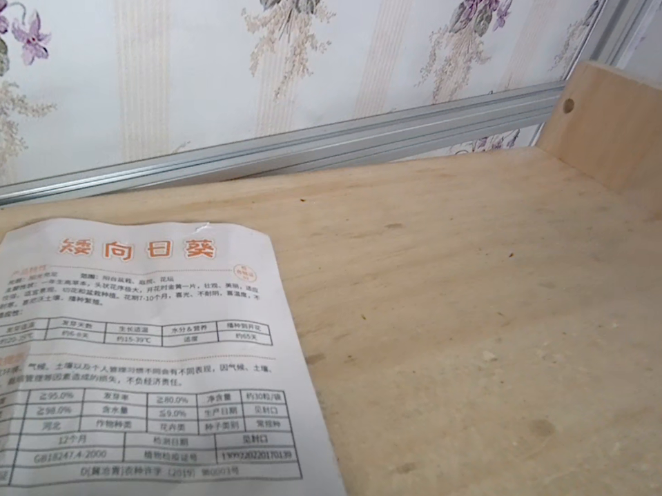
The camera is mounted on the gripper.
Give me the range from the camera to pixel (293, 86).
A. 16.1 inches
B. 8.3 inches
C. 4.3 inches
A. 16.1 inches
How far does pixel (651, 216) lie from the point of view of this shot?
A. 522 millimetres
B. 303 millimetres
B. 303 millimetres
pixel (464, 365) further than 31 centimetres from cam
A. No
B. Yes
A. No
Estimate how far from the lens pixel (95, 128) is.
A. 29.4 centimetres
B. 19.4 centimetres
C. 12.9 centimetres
A. 29.4 centimetres
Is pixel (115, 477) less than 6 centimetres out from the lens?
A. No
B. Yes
A. No
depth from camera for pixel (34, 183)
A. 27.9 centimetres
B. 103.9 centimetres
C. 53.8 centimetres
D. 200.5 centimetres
A. 27.9 centimetres
